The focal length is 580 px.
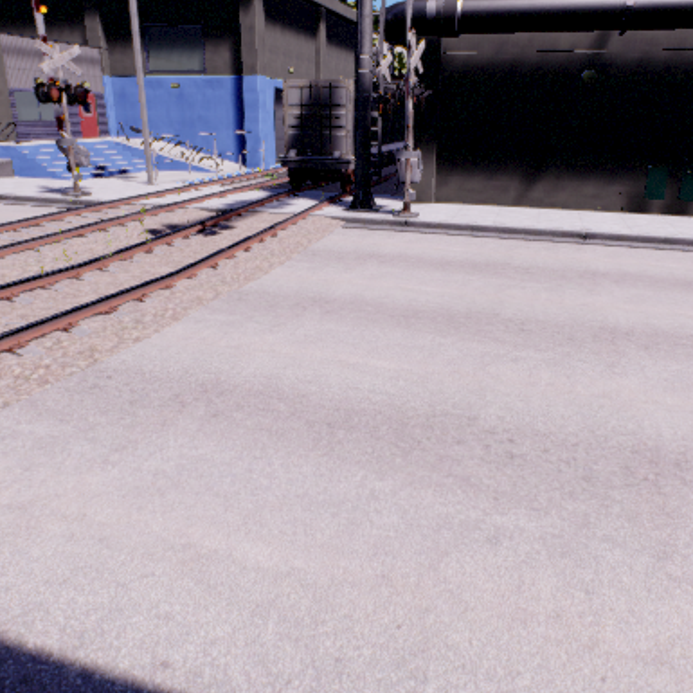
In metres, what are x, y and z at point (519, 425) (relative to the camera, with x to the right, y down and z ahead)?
(1.91, 0.85, 6.37)

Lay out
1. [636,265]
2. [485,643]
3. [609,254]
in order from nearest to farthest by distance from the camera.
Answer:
[485,643] → [636,265] → [609,254]

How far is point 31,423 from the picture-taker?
6431mm

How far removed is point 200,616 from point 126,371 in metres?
4.32

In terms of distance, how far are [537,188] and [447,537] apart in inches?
661

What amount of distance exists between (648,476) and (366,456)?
2706 mm

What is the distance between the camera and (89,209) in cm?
1778

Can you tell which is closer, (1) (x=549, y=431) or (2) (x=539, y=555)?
(2) (x=539, y=555)

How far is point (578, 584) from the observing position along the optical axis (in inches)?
169

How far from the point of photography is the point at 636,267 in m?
12.9

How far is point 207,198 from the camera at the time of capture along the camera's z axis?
66.3ft

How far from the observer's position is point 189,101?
3311 cm

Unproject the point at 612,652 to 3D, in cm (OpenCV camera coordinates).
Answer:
(170, 194, 378)

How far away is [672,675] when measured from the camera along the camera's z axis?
362 cm

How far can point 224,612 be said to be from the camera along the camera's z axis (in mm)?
4094

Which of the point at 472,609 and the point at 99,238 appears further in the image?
the point at 99,238

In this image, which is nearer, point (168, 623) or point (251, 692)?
point (251, 692)

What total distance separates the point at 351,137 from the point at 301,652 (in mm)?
19022

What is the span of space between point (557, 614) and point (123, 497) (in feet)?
12.0

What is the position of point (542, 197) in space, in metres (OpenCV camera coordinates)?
(6.68, -5.10, 19.02)

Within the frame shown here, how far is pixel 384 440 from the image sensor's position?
6.11 m

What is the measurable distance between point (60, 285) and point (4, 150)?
20059 millimetres

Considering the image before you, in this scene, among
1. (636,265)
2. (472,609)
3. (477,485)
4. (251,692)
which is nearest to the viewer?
(251,692)
